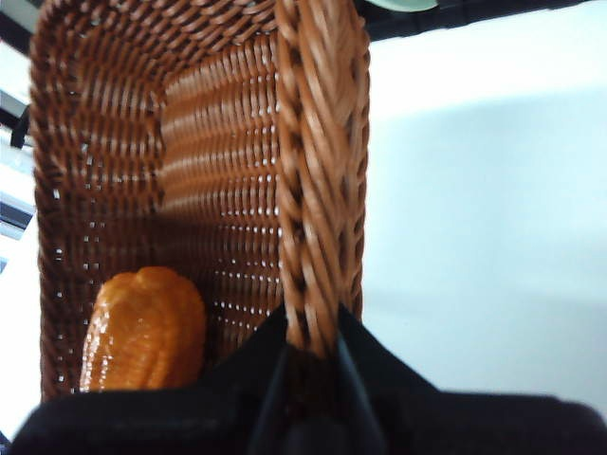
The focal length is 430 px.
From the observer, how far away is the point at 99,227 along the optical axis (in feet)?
0.77

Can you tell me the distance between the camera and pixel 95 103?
9.21 inches

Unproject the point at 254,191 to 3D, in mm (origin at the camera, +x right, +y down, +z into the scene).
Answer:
(-26, -16, 199)

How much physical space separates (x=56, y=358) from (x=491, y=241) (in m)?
0.29

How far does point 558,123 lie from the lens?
0.34m

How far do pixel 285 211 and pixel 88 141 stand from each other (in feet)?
0.57

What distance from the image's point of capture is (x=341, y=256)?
0.12 m

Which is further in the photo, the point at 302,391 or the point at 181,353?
the point at 181,353

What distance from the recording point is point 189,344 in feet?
0.64

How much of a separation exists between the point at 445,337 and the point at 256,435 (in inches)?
10.59

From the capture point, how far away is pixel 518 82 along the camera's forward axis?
37.5 cm

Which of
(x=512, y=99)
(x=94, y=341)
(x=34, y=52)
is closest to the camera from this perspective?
(x=94, y=341)

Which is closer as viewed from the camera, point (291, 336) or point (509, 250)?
point (291, 336)

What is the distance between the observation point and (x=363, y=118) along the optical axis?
136 millimetres

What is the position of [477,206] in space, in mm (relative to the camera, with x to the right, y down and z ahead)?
(135, -16, 348)

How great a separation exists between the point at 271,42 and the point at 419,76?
0.950 feet

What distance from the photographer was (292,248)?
4.17 inches

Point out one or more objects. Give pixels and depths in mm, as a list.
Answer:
- corn (144, 330): 185 mm
